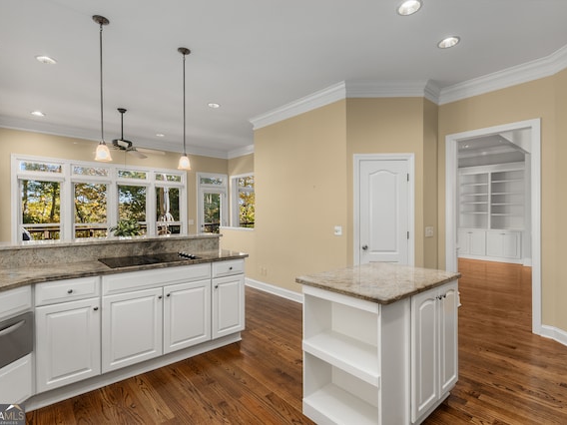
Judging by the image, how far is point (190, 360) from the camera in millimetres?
2838

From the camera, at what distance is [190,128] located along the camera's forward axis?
600 centimetres

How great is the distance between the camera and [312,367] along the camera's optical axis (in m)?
2.08

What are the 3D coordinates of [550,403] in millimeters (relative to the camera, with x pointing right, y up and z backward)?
(1857, -1329, -2152)

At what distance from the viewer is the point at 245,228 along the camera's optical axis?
19.1ft

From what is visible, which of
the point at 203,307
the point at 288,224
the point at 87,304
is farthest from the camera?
the point at 288,224

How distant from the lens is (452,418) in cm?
201

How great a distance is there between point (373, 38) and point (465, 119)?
71.1 inches

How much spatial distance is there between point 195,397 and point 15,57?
3819mm

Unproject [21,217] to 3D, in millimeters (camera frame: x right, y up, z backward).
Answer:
(-4683, -97, -5461)

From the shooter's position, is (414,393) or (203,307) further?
(203,307)

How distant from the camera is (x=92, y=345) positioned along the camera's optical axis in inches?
90.1

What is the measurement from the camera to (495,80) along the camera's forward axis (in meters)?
3.63

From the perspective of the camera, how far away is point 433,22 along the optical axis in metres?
2.66

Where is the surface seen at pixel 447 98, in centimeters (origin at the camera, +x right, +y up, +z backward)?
(215, 150, -405)

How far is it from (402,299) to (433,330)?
423mm

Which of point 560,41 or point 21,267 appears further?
point 560,41

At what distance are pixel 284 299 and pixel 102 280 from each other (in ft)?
9.37

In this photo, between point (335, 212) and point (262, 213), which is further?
point (262, 213)

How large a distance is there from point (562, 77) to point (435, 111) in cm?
125

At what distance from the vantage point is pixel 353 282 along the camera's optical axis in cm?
197

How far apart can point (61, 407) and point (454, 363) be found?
280 centimetres

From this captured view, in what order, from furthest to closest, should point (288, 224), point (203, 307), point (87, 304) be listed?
1. point (288, 224)
2. point (203, 307)
3. point (87, 304)
